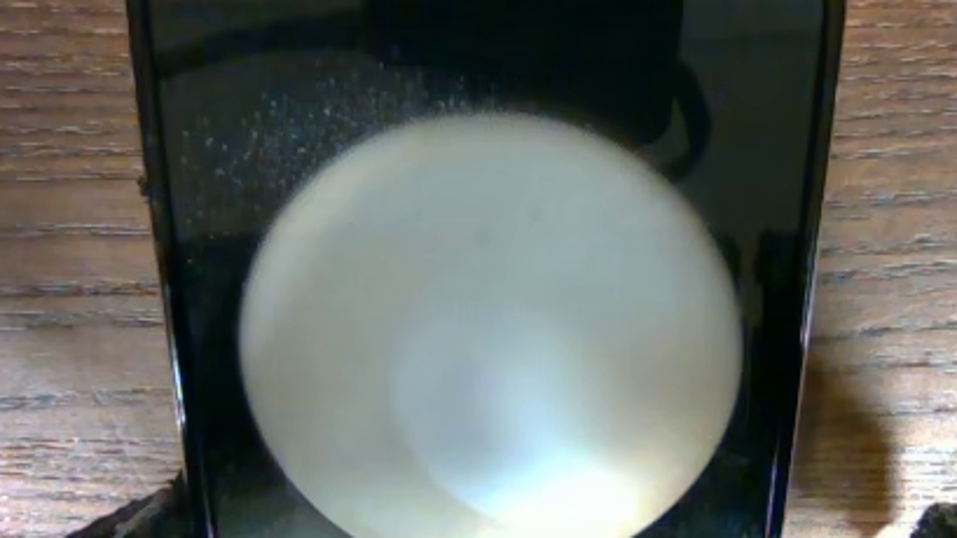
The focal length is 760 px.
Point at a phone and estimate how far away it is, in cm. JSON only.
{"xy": [340, 19], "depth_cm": 7.5}
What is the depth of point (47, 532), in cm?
9.7
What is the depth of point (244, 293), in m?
0.082
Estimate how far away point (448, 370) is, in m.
0.085
